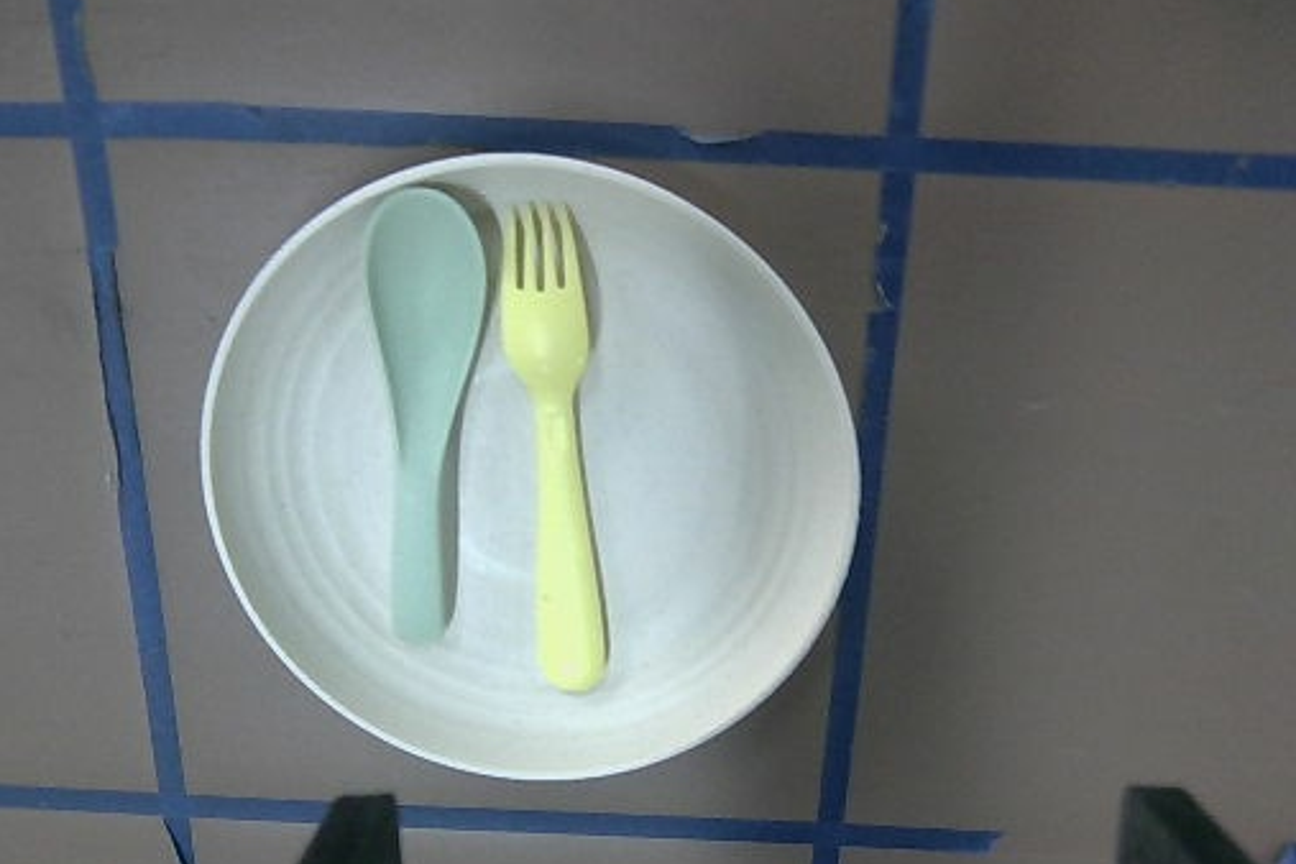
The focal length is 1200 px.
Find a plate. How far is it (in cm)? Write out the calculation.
Location: (714, 405)
Edges: (203, 466), (857, 466)
Size in the image = 857 − 203 = 654 px
Physical size ≈ 19.6 cm
Distance from the camera = focal length × physical size ÷ size in the image = 1200 × 19.6 ÷ 654 = 36.0 cm
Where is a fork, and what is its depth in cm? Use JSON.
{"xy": [543, 325], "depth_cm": 35.1}
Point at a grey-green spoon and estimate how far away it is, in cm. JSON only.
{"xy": [425, 251], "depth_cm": 34.2}
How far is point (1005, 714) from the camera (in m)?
0.421
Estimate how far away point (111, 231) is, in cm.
36.0
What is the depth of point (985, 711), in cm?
42.1
